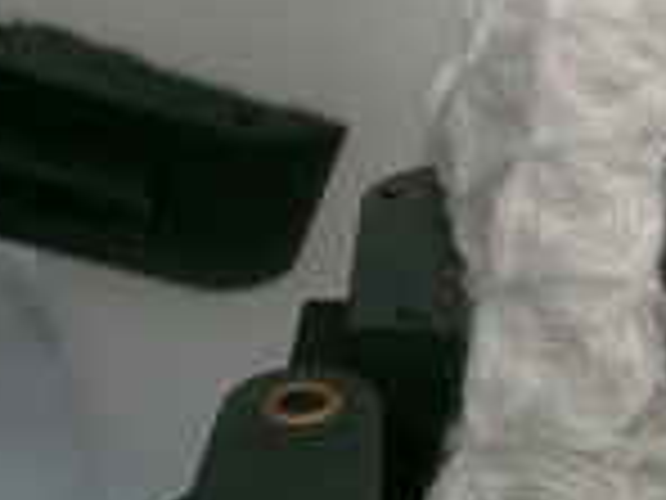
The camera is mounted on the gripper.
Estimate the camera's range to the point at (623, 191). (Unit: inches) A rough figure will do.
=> 3in
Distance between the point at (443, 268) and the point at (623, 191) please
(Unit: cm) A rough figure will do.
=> 2cm
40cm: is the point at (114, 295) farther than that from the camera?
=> No
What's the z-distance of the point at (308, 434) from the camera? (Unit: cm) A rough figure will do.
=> 7cm
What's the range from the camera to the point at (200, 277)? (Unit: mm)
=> 145mm
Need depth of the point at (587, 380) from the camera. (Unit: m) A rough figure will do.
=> 0.06m
